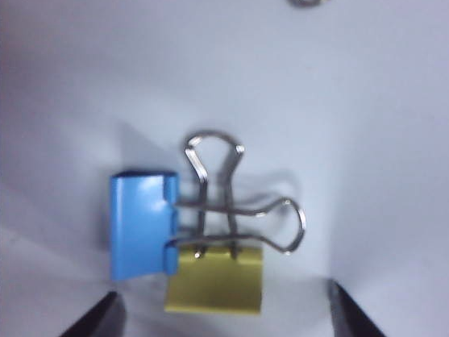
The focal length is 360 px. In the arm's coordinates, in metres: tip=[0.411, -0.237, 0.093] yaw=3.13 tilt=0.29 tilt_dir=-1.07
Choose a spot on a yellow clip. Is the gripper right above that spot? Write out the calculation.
Yellow clip: pixel (215, 283)
Where the gripper would land: (224, 298)
Offset right in the image ~ -0.003 m
Offset up in the image ~ 0.004 m
Image right, in the arm's axes = (cos(yaw), sin(yaw)) = (cos(3.13), sin(3.13)) = (-1.000, 0.012)
Image up, in the arm's axes = (-sin(yaw), cos(yaw)) = (-0.012, -1.000)
Move = offset right * image right + offset up * image up = -0.003 * (-1.000, 0.012) + 0.004 * (-0.012, -1.000) = (0.003, -0.004) m
Target = tip + move = (0.411, -0.237) + (0.003, -0.004) = (0.414, -0.241) m
Distance to move = sqrt(0.003**2 + (-0.004)**2) = 0.005 m
Lined up (within 0.02 m)? 0.005 < 0.02, so yes
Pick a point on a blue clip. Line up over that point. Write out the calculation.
Blue clip: pixel (143, 198)
Where the gripper would land: (224, 298)
Offset right in the image ~ -0.020 m
Offset up in the image ~ 0.027 m
Image right, in the arm's axes = (cos(yaw), sin(yaw)) = (cos(3.13), sin(3.13)) = (-1.000, 0.012)
Image up, in the arm's axes = (-sin(yaw), cos(yaw)) = (-0.012, -1.000)
Move = offset right * image right + offset up * image up = -0.020 * (-1.000, 0.012) + 0.027 * (-0.012, -1.000) = (0.020, -0.027) m
Target = tip + move = (0.411, -0.237) + (0.020, -0.027) = (0.431, -0.264) m
Distance to move = sqrt(0.020**2 + (-0.027)**2) = 0.034 m
Lined up already (within 0.02 m)? 0.034 >= 0.02, so no
